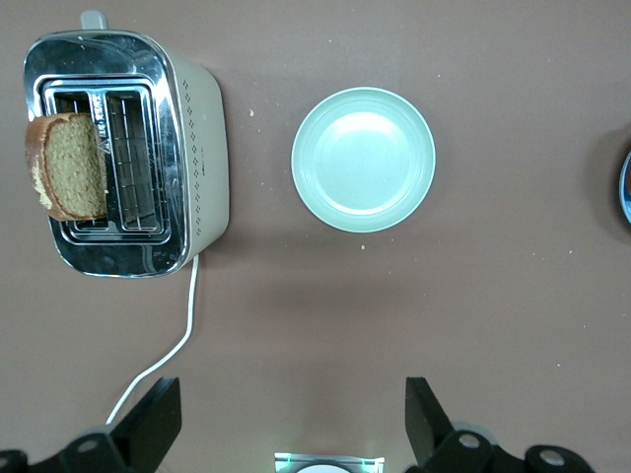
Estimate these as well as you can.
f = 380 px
Query: Moving forward 8 in along where it's aimed, does the hand stay short of the toaster @ (192, 147)?
A) Yes
B) No
Result: A
Query: left or right of the jaws: the toaster @ (192, 147)
A) right
B) left
Result: B
Query: wrist cam says up or down from the gripper axis for the toaster @ (192, 147)?
A) down
B) up
Result: B
